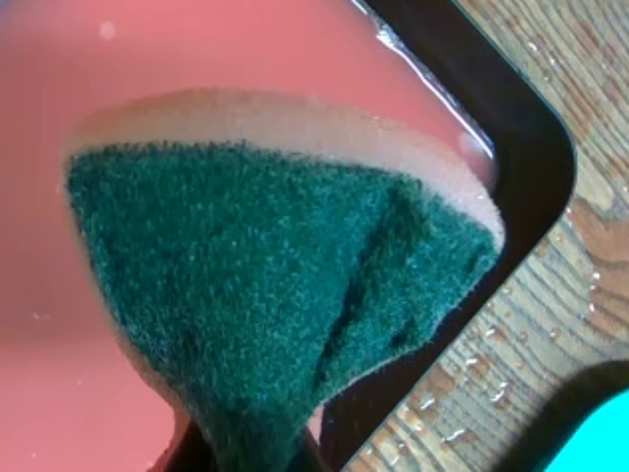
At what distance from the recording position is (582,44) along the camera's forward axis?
0.265 metres

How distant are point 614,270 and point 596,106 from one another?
2.70 inches

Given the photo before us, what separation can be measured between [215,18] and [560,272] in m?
0.171

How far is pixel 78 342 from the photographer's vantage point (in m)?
0.215

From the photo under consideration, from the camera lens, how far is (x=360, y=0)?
0.742 feet

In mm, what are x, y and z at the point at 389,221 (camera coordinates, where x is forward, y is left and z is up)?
(77, -9, 2)

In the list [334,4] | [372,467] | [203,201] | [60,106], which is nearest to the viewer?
[203,201]

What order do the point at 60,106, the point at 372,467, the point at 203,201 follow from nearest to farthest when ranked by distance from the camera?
1. the point at 203,201
2. the point at 60,106
3. the point at 372,467

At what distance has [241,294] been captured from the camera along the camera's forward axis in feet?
0.245

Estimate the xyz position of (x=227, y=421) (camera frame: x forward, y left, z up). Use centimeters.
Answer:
(7.7, 1.1, -2.2)

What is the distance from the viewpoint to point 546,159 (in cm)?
22.7

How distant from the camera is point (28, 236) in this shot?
0.205 m

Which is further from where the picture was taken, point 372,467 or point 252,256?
point 372,467

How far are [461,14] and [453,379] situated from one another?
14.1 centimetres

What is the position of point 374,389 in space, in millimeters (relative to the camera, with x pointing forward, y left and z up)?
(225, -20, -52)

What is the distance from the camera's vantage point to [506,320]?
0.269 meters

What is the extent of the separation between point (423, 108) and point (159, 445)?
0.509ft

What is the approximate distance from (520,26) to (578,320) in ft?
0.399

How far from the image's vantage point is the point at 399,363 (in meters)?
0.225

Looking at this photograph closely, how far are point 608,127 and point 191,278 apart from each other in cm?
24.4

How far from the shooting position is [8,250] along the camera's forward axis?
204 millimetres

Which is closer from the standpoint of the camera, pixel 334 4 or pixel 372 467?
pixel 334 4

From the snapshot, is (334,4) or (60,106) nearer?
(60,106)
